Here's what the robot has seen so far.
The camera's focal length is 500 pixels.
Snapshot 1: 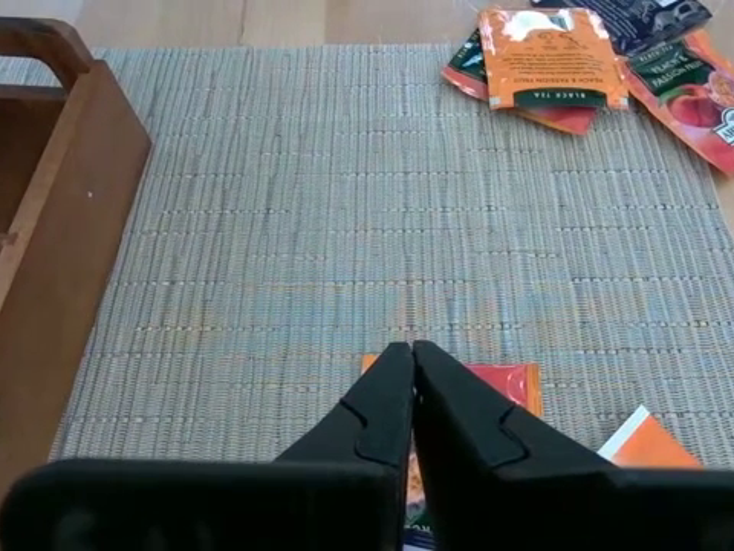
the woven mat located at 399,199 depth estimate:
0.22 m
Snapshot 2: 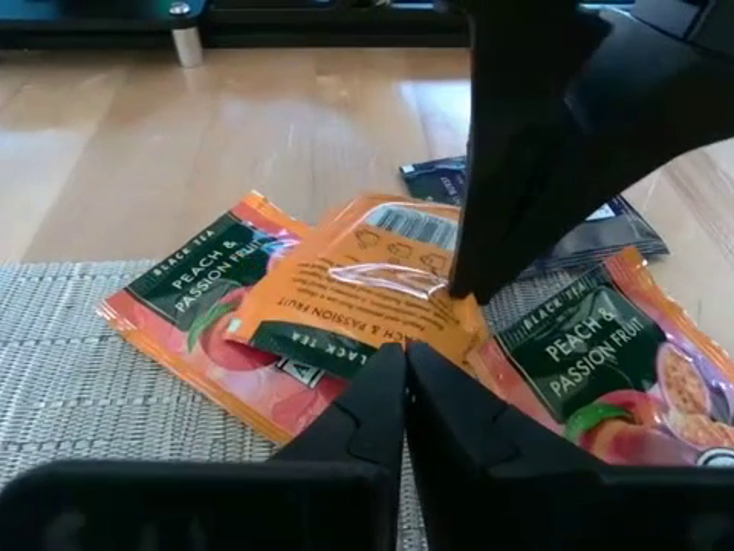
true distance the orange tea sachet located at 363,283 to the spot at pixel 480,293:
0.03 m
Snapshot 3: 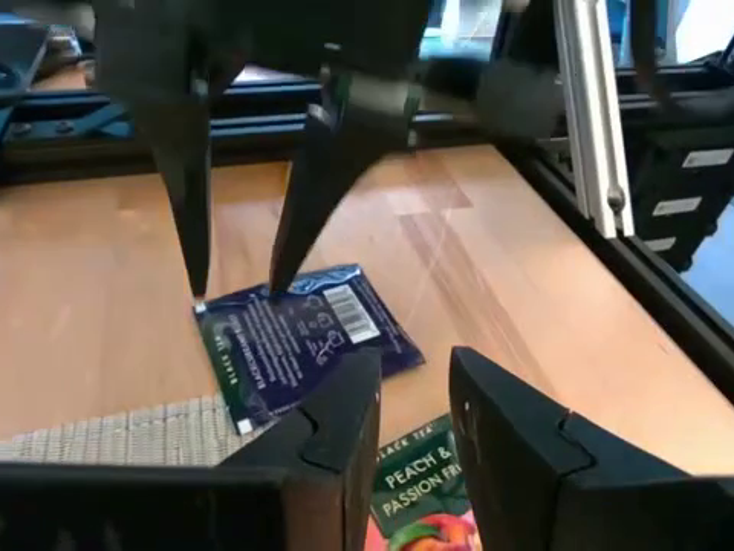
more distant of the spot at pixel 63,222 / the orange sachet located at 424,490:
the spot at pixel 63,222
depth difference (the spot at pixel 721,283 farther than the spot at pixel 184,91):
1.17 m
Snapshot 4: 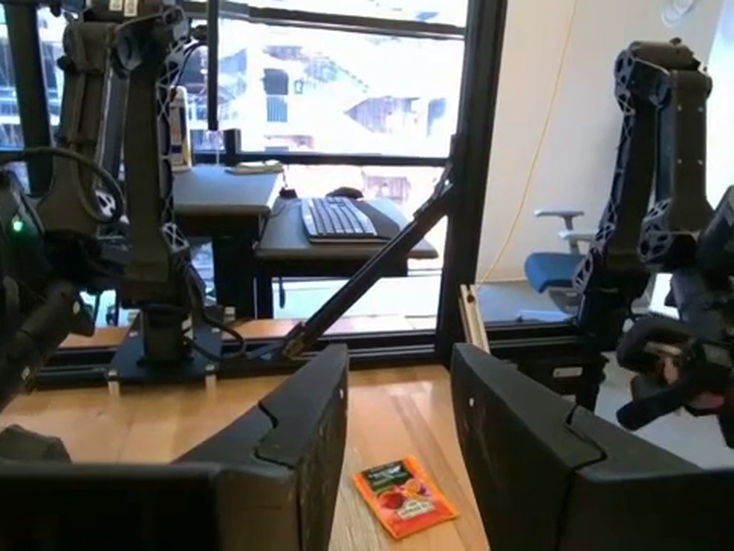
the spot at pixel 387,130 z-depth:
3.09 m
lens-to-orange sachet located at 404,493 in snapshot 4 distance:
0.42 m
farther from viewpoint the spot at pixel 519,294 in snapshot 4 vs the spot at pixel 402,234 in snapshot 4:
the spot at pixel 519,294 in snapshot 4
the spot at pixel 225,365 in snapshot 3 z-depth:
0.19 m
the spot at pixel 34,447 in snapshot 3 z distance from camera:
0.16 m
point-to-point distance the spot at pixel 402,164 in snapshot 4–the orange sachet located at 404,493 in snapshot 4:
2.89 m
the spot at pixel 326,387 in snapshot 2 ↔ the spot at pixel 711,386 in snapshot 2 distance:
0.09 m
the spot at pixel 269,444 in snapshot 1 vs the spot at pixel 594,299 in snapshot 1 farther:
the spot at pixel 594,299 in snapshot 1
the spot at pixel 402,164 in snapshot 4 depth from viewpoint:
3.16 m
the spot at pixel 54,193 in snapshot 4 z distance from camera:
0.40 m
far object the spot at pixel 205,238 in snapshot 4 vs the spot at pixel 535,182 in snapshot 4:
the spot at pixel 535,182 in snapshot 4
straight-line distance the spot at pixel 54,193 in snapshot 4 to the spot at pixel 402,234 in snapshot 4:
0.36 m
